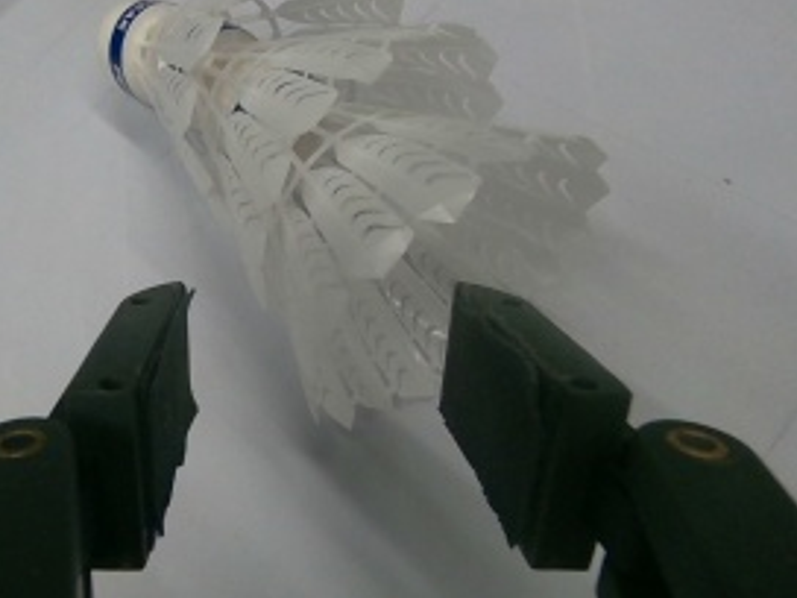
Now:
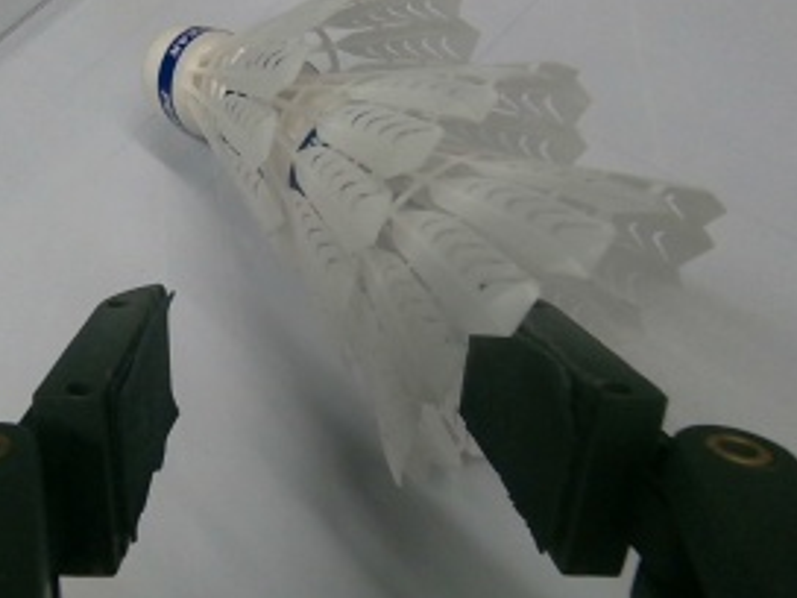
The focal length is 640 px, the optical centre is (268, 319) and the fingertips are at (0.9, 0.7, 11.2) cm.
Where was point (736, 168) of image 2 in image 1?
[662, 115]
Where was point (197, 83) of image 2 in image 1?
[144, 56]
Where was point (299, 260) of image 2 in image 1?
[230, 220]
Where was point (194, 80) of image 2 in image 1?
[142, 53]
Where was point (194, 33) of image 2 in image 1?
[141, 7]
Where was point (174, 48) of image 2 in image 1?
[122, 22]
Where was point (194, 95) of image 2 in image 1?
[141, 67]
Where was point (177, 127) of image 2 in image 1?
[133, 99]
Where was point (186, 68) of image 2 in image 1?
[134, 42]
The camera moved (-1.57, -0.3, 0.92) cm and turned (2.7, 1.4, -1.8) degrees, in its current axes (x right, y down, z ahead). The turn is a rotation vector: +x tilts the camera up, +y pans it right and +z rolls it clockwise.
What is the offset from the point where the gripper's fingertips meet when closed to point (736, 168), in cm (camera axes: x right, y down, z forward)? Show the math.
Same point in image 1: (662, 115)
Lens distortion: small
Corrected for the turn = (662, 115) rotated by (-2.7, -1.4, 1.8) degrees = (641, 162)
Shift in x = 641 - 736 = -95 px
Pixels from centre = 641 - 268 = 373 px
Depth = (focal length * move right - pixels from centre * move ahead) / shift = (640 * (-1.57) - 373 * 0.92) / (-95) = (-1004.8 - 343.16) / (-95) = -1347.96 / (-95) = 14.2 cm
Right of the camera = (x - centre x) * depth / focal length = (736 - 268) * 14.2 / 640 = 10.4 cm
Down from the camera = (y - centre y) * depth / focal length = (168 - 319) * 14.2 / 640 = -3.4 cm
Offset = (right, down, depth) - fingertips = (10.4, -3.4, 14.2) - (0.9, 0.7, 11.2) = (9.5, -4.1, 3.0) cm
Between the fingers? no
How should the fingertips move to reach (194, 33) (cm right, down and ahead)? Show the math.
Same point in image 1: (141, 7)
Lens distortion: small
Corrected for the turn = (141, 7) rotated by (-2.7, -1.4, 1.8) degrees = (137, 38)
Shift in x = 137 - 194 = -57 px
Pixels from centre = 137 - 268 = -131 px
Depth = (focal length * move right - pixels from centre * move ahead) / shift = (640 * (-1.57) - (-131) * 0.92) / (-57) = (-1004.8 - (-120.52)) / (-57) = -884.28 / (-57) = 15.5 cm
Right of the camera = (x - centre x) * depth / focal length = (194 - 268) * 15.5 / 640 = -1.8 cm
Down from the camera = (y - centre y) * depth / focal length = (33 - 319) * 15.5 / 640 = -6.9 cm
Offset = (right, down, depth) - fingertips = (-1.8, -6.9, 15.5) - (0.9, 0.7, 11.2) = (-2.7, -7.6, 4.3) cm
Between the fingers? no
